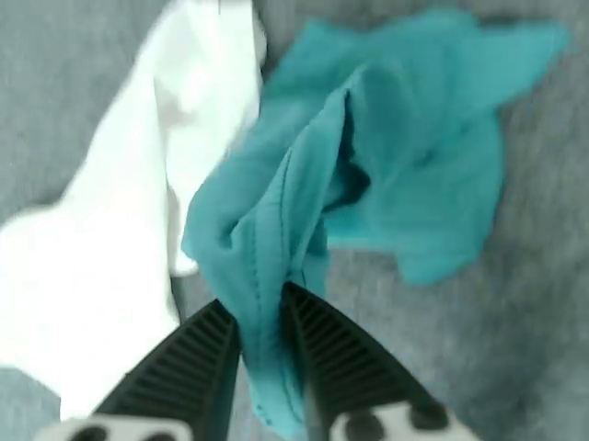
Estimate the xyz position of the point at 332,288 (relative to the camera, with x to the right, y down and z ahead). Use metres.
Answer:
(0.026, 0.044, 0.270)

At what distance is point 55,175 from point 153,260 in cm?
11.3

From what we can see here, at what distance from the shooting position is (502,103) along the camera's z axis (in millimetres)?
221

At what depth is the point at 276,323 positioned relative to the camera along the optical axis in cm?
12.4

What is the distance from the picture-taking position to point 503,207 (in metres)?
0.245

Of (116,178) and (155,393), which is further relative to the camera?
(116,178)

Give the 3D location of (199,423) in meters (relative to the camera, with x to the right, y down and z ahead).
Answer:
(-0.017, 0.038, 0.078)

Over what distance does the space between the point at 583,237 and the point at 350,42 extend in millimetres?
172

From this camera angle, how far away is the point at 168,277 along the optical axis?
266 millimetres

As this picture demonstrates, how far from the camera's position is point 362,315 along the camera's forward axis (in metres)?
0.268

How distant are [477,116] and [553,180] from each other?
64 millimetres

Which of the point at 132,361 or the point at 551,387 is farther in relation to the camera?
the point at 132,361

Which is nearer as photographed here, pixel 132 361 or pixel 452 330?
pixel 452 330

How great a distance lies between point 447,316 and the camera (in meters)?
0.257

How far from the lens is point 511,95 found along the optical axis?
217mm

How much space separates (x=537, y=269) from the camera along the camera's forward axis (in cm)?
24.4

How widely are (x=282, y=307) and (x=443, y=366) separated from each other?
7.12 inches

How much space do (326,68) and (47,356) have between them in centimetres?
27.6

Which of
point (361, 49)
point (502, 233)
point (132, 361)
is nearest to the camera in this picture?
point (361, 49)

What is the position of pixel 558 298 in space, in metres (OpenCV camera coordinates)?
(0.155, 0.045, 0.243)

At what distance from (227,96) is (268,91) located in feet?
0.075

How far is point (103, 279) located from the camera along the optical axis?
10.63 inches

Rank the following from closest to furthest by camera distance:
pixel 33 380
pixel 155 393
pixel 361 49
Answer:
pixel 155 393 < pixel 361 49 < pixel 33 380
